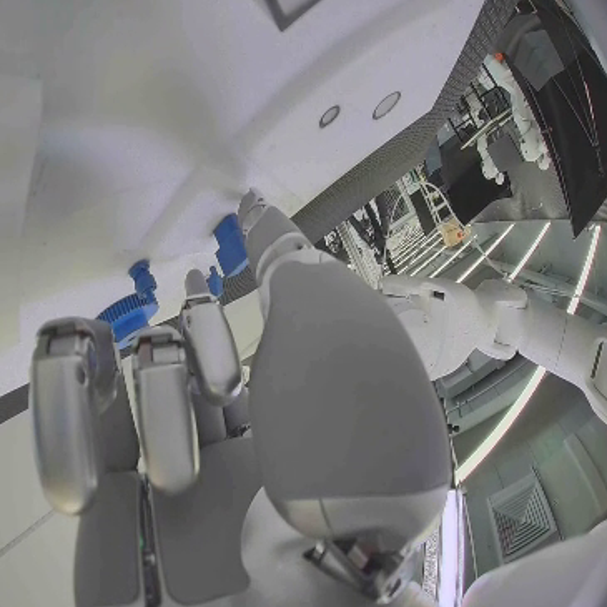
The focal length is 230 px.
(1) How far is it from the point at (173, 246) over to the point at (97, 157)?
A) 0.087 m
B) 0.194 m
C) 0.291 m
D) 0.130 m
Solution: A
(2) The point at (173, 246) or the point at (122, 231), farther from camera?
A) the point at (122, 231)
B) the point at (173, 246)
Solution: B
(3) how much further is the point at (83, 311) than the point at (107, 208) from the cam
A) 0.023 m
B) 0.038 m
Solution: B
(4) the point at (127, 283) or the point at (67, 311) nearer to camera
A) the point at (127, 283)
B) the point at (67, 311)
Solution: B
